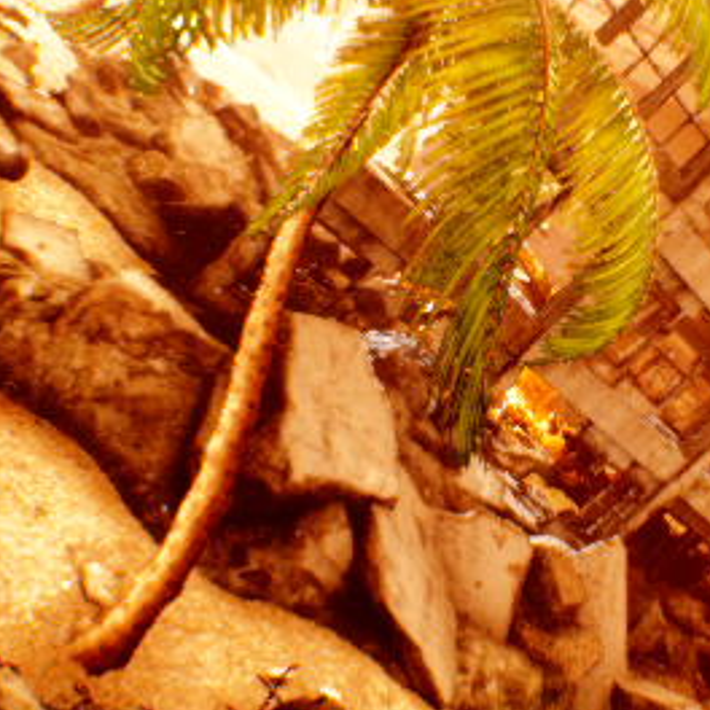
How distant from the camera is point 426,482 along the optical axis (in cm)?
1431

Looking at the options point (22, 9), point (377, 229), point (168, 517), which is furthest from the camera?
point (22, 9)

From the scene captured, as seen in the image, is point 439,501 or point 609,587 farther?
point 609,587

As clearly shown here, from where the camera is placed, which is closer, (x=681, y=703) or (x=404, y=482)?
(x=404, y=482)

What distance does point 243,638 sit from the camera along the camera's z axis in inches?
386

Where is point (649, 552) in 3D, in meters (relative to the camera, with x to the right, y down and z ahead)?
(6.97, 4.64, 19.53)

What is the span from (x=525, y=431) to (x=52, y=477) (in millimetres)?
14473

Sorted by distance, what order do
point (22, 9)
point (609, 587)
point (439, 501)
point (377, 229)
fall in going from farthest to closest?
1. point (22, 9)
2. point (609, 587)
3. point (439, 501)
4. point (377, 229)

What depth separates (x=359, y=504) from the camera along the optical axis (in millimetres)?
11605

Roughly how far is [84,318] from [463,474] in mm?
7224

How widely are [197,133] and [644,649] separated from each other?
13600mm

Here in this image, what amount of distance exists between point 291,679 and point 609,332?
5205 millimetres

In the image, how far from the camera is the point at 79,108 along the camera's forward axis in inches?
660

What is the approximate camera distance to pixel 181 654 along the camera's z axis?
9.15 meters

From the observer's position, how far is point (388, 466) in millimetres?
12053

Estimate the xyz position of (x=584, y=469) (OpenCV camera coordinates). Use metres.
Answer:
(6.33, 3.10, 22.83)

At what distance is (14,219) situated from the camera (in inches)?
506

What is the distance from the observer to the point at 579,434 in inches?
625

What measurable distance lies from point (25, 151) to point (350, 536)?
7.32 m

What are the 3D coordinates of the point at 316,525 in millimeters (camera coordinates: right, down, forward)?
(-371, 2086, 11127)

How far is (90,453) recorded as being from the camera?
11.1 meters

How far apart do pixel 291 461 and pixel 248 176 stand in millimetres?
9749

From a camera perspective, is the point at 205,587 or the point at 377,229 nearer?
the point at 205,587
